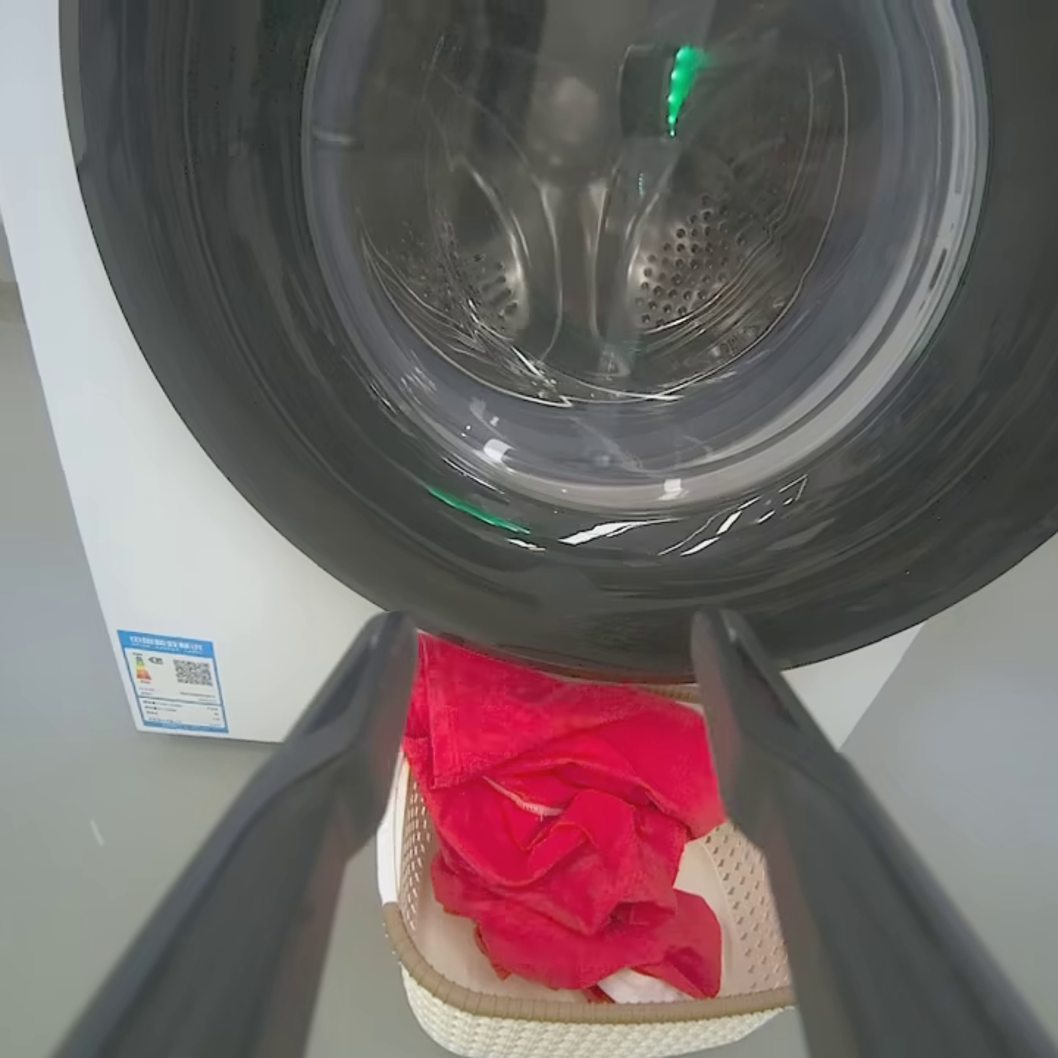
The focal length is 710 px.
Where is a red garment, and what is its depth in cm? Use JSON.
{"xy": [562, 769], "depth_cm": 49.4}
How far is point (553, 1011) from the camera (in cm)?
38.5
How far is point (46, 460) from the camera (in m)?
0.75
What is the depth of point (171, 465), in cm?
42.0
